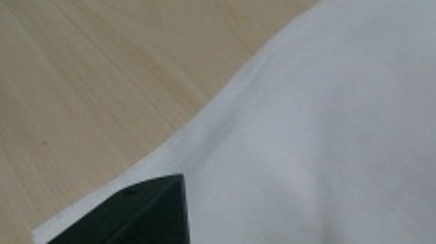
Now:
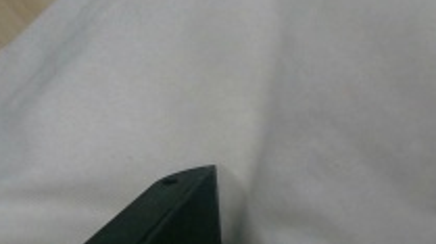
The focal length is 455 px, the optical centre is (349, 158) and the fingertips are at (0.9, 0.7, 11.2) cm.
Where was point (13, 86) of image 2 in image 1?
[189, 151]
